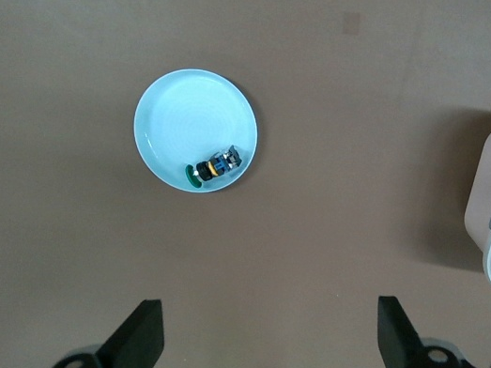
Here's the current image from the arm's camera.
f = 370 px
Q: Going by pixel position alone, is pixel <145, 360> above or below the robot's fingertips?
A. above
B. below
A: B.
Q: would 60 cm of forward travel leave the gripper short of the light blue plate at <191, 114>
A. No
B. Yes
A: A.
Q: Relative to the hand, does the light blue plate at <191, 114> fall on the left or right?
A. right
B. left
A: B.
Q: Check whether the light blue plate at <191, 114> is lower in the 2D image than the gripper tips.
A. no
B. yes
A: A.
